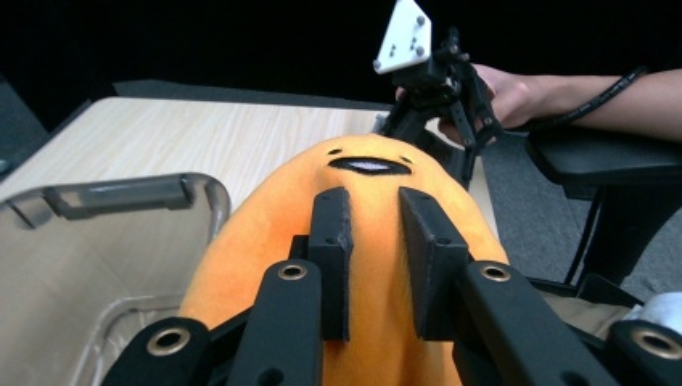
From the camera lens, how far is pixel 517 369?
0.168 ft

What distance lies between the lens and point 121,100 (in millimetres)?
570

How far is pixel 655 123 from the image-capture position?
0.362 metres

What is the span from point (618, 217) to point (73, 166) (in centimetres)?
72.7

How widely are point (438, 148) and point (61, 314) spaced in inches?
15.20

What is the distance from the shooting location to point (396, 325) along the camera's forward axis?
93 mm

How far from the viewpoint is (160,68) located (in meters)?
1.530

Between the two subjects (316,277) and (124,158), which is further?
(124,158)

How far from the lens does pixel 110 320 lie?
308 millimetres

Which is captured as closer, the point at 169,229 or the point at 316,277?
the point at 316,277

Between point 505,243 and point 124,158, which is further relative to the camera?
point 505,243

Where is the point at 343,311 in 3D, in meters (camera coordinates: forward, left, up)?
(0.082, -0.001, -0.028)

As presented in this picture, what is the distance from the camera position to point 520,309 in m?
0.061

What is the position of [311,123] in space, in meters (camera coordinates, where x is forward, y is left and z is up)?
(0.514, 0.044, 0.103)

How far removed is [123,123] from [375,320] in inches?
22.21

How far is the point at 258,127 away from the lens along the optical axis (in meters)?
0.508

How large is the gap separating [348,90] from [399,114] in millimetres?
1158
